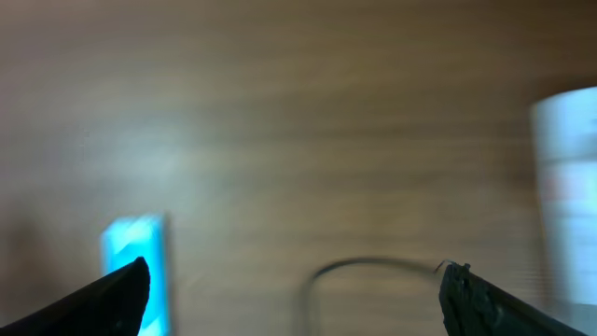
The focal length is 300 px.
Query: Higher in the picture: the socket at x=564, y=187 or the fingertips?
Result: The socket at x=564, y=187
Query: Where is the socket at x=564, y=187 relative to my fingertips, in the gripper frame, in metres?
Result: Right: 0.214 m, down: 0.042 m and forward: 0.141 m
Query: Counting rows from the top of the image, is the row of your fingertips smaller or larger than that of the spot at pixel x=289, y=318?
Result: Smaller
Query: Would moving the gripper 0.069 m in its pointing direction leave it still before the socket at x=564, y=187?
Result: Yes
